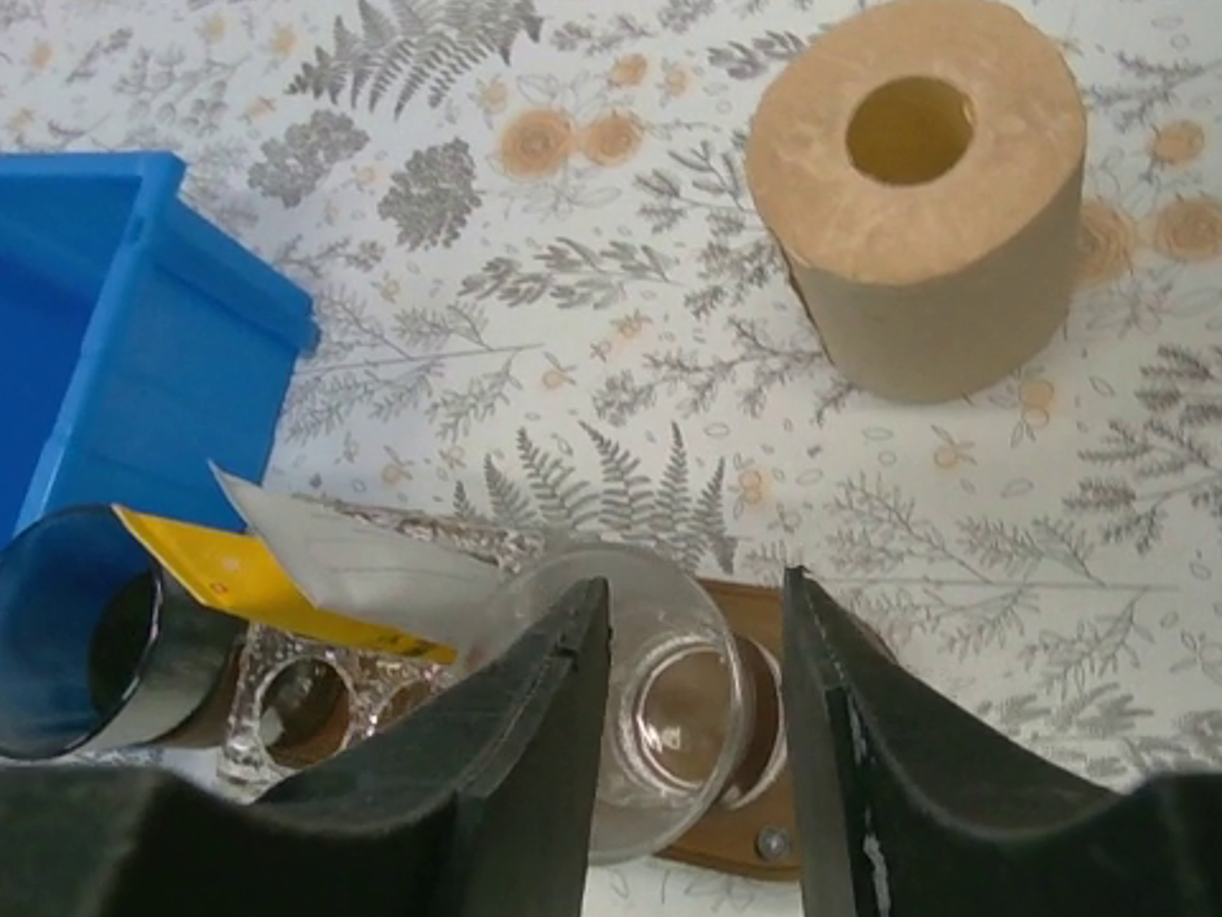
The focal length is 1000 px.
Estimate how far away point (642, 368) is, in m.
0.440
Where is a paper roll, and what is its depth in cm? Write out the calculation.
Pixel: (920, 143)
Edge pixels: (855, 20), (1022, 363)
Span in pixels = sqrt((1022 - 855)^2 + (363 - 20)^2) = 381 px
Physical span ≈ 13.7 cm
Distance from the camera = focal length * physical span / span in pixels = 1000 * 13.7 / 381 = 36.0 cm
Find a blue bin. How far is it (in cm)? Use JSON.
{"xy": [95, 347], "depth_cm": 38.2}
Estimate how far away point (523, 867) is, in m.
0.078
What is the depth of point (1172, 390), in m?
0.371
